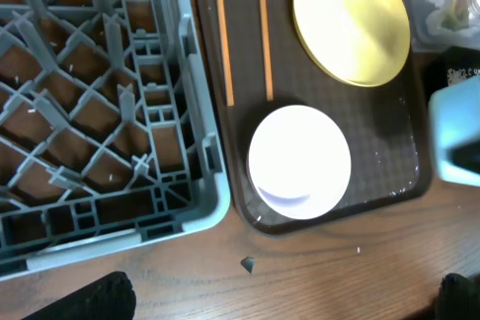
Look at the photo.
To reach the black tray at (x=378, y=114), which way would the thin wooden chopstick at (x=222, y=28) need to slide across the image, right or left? Right.
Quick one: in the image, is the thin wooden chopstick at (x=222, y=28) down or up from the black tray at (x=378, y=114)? Up.
